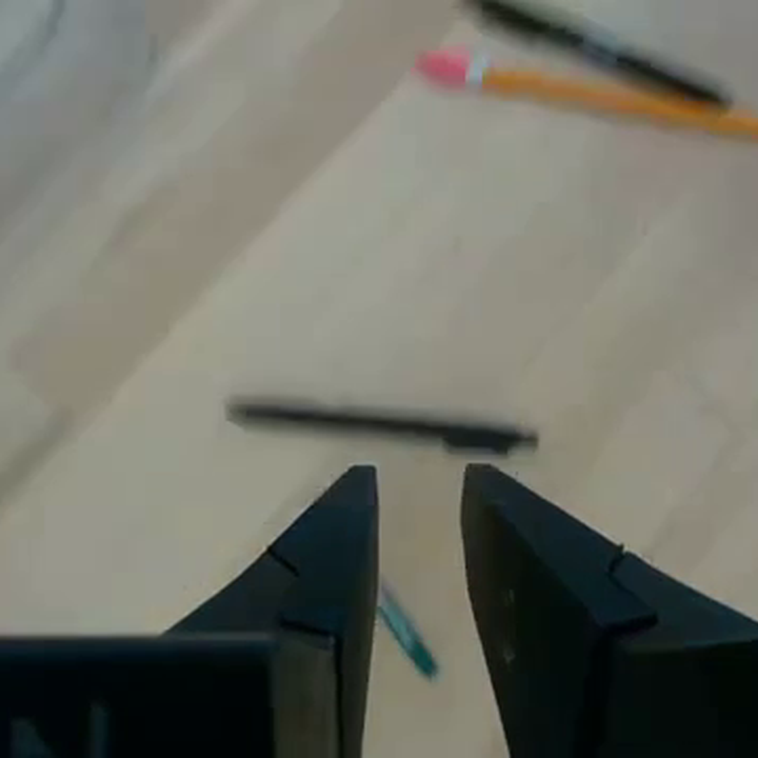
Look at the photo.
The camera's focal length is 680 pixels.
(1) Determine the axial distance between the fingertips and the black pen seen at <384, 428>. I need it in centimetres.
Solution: About 19.6 centimetres.
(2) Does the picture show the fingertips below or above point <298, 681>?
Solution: The fingertips appear above point <298, 681> in the picture.
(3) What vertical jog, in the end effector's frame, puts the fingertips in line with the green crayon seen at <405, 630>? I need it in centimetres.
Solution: Move 15.8 centimetres down.
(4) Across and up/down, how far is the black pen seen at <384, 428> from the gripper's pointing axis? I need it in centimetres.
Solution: Go 0.4 centimetres right and 7.2 centimetres down.
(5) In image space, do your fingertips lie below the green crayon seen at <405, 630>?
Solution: No.
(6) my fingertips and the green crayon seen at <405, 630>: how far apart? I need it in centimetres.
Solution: I'd put it at 22.5 centimetres.
